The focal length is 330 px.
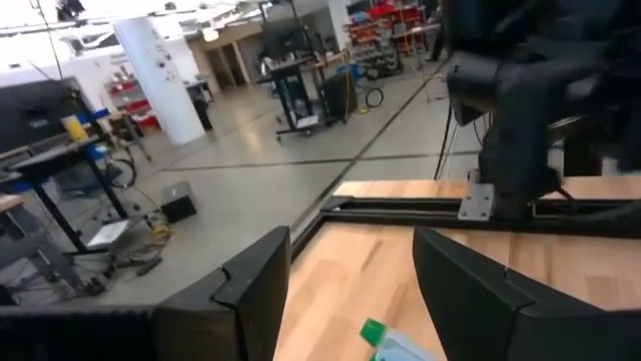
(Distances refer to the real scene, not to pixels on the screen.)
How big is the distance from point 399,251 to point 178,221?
121.92 inches

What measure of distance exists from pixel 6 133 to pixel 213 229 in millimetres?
1595

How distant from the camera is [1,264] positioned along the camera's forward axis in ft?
7.033

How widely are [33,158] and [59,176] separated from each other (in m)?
0.922

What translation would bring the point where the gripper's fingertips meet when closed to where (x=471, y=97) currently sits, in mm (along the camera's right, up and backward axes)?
(103, 84, -137)

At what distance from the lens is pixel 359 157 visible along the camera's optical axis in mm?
3327

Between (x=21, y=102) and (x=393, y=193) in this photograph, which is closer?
(x=393, y=193)

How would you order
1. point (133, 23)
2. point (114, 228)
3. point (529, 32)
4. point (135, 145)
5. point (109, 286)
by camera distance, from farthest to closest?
point (135, 145)
point (133, 23)
point (114, 228)
point (109, 286)
point (529, 32)

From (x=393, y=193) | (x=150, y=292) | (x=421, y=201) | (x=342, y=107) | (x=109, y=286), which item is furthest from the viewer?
(x=342, y=107)

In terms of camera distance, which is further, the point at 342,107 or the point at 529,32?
the point at 342,107

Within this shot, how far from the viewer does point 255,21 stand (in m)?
5.971

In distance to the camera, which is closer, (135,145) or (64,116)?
(64,116)

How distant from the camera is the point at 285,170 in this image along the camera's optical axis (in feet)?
11.802

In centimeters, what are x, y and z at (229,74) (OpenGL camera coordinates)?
(-182.1, 211.0, -629.9)

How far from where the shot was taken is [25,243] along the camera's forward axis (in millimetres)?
2253

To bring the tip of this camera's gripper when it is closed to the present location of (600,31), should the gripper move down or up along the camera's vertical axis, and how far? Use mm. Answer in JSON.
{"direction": "up", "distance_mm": 103}

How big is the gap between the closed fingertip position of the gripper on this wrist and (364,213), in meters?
0.579

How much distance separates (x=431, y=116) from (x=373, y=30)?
2542 millimetres

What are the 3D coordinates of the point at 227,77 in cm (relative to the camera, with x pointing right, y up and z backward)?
(-187.2, 206.5, -634.0)

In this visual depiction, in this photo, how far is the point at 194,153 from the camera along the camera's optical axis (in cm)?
531.2

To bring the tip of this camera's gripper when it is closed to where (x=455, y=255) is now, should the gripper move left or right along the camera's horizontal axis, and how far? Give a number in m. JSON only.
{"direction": "right", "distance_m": 0.023}

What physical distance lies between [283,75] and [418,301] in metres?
4.179

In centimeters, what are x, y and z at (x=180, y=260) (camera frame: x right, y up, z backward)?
(-112.0, -60.5, -253.6)

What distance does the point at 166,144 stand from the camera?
6230mm

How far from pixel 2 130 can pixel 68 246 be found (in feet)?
3.744

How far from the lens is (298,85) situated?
4.502m

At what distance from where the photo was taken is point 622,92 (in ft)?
0.543
